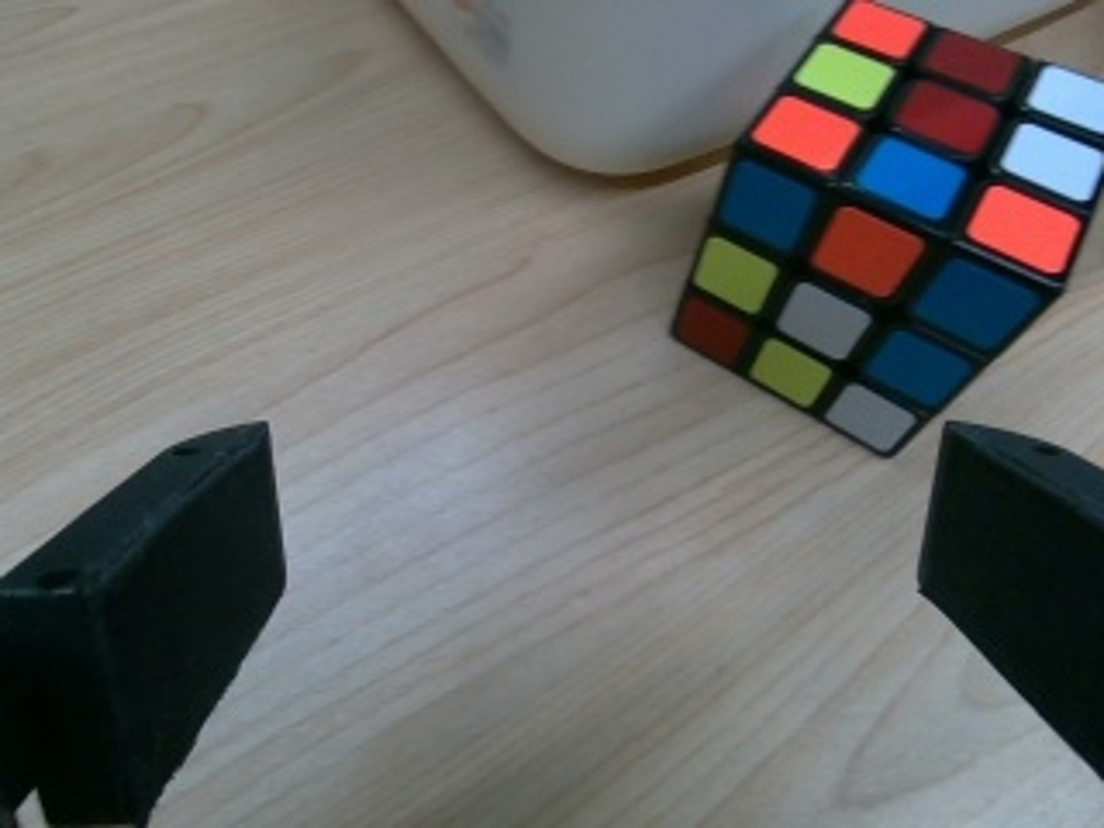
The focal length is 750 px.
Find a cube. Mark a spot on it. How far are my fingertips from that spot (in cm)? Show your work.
Where the fingertips would meet: at (596, 457), depth ~ 11.2 cm
Cube: at (926, 150), depth ~ 12.6 cm
Forward = object depth - fingertip depth = 12.6 - 11.2 = 1.4 cm
Right of the fingertips ~ 5.8 cm
Down from the fingertips ~ -5.1 cm
Total distance = sqrt(forward**2 + right**2 + down**2) = sqrt(1.4**2 + 5.8**2 + (-5.1)**2) = 7.8 cm
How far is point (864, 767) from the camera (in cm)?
12.7
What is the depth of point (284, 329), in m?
0.169
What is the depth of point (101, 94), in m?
0.207
